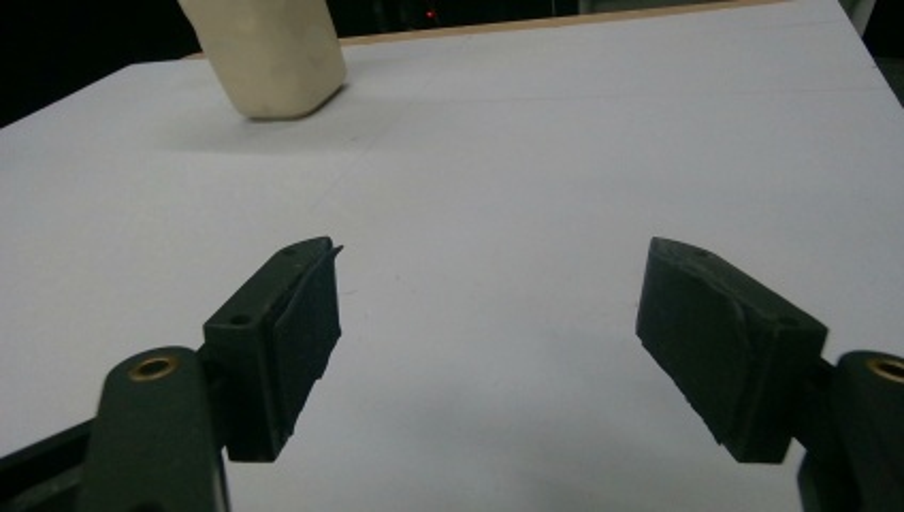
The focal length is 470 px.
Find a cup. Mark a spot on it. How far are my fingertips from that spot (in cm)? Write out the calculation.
Where the fingertips would meet: at (487, 282), depth ≈ 11.2 cm
Cup: at (267, 58), depth ≈ 32.7 cm
Ahead = object depth - fingertip depth = 32.7 - 11.2 = 21.5 cm
Right of the fingertips ≈ -13.9 cm
Down from the fingertips ≈ -14.6 cm
Distance = √(ahead² + right² + down²) = √(21.5² + (-13.9)² + (-14.6)²) = 29.5 cm
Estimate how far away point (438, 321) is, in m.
0.180
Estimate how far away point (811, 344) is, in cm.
6.7
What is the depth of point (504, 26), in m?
0.502
